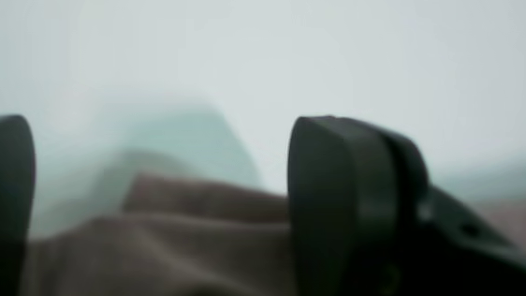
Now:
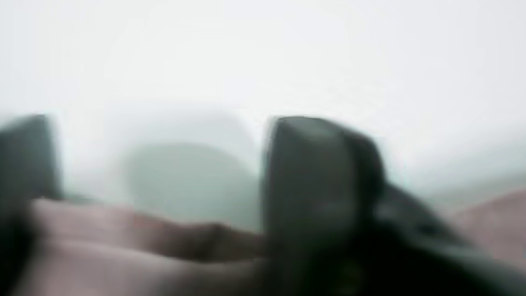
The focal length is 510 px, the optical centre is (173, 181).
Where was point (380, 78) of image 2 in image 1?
[489, 114]
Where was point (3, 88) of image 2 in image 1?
[144, 105]
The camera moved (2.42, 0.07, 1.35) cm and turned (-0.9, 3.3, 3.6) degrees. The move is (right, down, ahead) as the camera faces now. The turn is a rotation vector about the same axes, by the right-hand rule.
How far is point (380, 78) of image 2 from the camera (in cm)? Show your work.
Same point in image 1: (489, 114)
Lens distortion: small
With the camera's turn undone = (489, 114) rotated by (0.9, -3.3, -3.6) degrees = (446, 90)
Shift in x = 446 - 380 = 66 px
Pixels from centre = 446 - 173 = 273 px
Depth = (focal length * move right - pixels from centre * move ahead) / shift = (510 * 2.42 - 273 * 1.35) / 66 = (1234.2 - 368.55) / 66 = 865.65 / 66 = 13.1 cm
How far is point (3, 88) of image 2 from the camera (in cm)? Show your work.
Same point in image 1: (144, 105)
Lens distortion: small
With the camera's turn undone = (144, 105) rotated by (0.9, -3.3, -3.6) degrees = (109, 99)
Shift in x = 109 - 3 = 106 px
Pixels from centre = 109 - 173 = -64 px
Depth = (focal length * move right - pixels from centre * move ahead) / shift = (510 * 2.42 - (-64) * 1.35) / 106 = (1234.2 - (-86.4)) / 106 = 1320.6 / 106 = 12.5 cm
